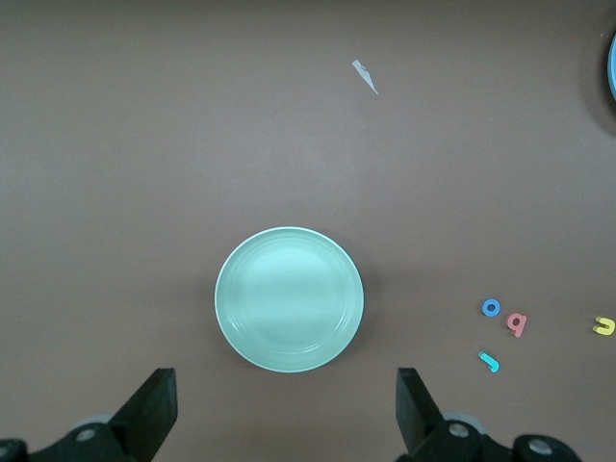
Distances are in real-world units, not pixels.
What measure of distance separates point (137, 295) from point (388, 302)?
0.351m

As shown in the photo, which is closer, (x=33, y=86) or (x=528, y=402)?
(x=33, y=86)

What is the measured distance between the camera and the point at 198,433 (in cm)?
53.4

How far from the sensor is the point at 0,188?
502 mm

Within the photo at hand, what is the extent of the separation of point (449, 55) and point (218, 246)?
0.405 meters

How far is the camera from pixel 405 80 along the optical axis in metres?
0.499

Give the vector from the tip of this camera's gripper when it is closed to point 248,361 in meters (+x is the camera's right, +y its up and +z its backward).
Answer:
(-0.078, -0.116, -0.362)

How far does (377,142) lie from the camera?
50.6 centimetres

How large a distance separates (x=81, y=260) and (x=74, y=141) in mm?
162

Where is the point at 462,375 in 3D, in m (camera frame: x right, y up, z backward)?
(0.218, -0.202, -0.533)

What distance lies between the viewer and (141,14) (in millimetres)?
487

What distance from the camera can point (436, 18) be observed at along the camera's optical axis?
49.3 centimetres

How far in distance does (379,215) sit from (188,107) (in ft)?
0.974

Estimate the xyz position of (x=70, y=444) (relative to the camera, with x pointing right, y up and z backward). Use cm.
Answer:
(-6.4, -5.6, -9.9)

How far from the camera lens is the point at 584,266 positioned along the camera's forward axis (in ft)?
1.719

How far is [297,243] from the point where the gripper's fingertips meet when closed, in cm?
34.8

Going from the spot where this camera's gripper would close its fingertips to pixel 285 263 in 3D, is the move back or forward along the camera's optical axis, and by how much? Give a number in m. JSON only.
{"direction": "forward", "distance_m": 0.349}

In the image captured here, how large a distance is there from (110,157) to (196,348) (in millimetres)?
289

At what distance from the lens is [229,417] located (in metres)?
0.532

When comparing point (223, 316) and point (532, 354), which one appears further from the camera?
point (532, 354)

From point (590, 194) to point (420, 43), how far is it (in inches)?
12.45

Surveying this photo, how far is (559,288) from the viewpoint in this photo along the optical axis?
52.6cm

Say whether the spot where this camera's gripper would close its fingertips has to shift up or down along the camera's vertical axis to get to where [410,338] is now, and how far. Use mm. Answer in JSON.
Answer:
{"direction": "down", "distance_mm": 84}

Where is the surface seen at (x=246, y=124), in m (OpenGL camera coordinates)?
(-0.086, 0.149, -0.501)
